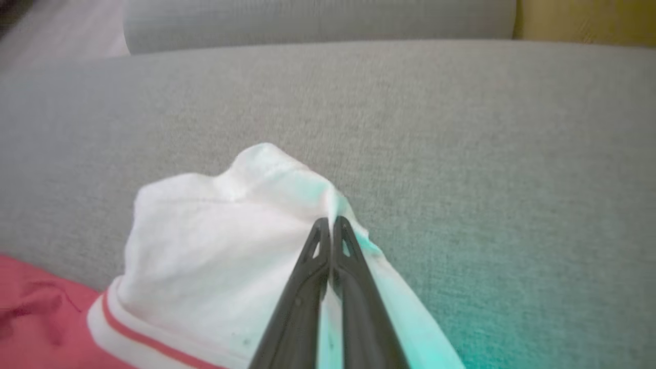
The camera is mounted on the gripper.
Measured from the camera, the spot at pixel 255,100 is 162 mm away.
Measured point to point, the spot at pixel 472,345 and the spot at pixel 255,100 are 171 mm apart.
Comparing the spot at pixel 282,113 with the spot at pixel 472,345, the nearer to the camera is the spot at pixel 472,345.
